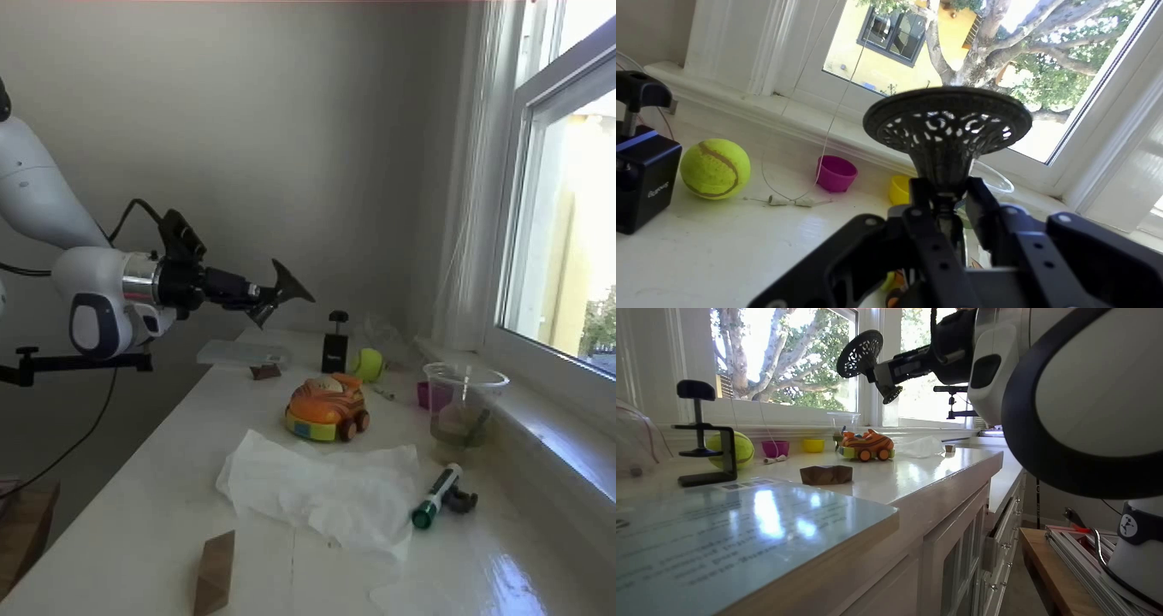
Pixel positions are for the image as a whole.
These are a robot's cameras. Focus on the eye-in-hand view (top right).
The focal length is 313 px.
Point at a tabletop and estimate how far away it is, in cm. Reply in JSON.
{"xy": [730, 249], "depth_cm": 28.4}
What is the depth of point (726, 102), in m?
0.426
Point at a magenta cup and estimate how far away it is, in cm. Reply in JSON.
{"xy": [836, 174], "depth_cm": 47.5}
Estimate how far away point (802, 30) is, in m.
0.470
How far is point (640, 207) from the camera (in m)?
0.247
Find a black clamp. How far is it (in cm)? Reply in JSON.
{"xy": [643, 179], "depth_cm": 23.8}
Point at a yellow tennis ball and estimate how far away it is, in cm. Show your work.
Pixel: (715, 168)
Endpoints: (715, 138), (715, 200)
Apparent span = 200 - 138 = 62 px
Actual span ≈ 6.3 cm
Distance = focal length · actual span / apparent span = 313 · 6.3 / 62 = 31.8 cm
